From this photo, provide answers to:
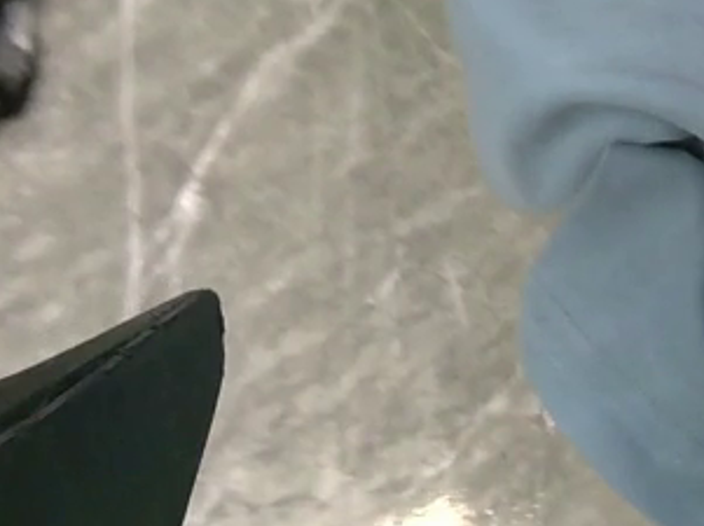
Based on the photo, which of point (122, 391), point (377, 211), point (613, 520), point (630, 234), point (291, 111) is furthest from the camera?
point (291, 111)

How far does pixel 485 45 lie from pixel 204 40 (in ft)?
0.755

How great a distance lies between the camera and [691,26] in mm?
212

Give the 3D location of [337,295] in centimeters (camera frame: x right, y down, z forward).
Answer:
(-0.5, 1.3, 38.1)

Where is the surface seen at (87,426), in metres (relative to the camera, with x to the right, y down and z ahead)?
(-0.029, 0.018, 0.112)

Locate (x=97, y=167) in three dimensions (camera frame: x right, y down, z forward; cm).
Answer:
(-11.5, -4.5, 44.6)

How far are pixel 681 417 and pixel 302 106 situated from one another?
245 millimetres

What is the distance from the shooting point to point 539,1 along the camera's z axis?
0.235 meters

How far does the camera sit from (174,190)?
0.426m

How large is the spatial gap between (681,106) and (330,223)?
212mm

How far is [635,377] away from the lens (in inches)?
8.71

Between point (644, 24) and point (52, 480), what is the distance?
0.171 meters

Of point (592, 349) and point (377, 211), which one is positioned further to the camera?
point (377, 211)

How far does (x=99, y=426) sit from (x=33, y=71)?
1.308 feet

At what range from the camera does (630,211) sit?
22.1 cm

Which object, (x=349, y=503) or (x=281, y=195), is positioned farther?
(x=281, y=195)

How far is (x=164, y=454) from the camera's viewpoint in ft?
0.441

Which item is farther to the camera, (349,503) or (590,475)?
(349,503)

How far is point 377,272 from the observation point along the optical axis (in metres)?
0.378

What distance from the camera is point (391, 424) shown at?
0.358 metres

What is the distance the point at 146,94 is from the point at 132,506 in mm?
347

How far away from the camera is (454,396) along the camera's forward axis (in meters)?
0.352

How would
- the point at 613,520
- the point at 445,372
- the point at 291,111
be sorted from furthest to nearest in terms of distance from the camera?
the point at 291,111
the point at 445,372
the point at 613,520
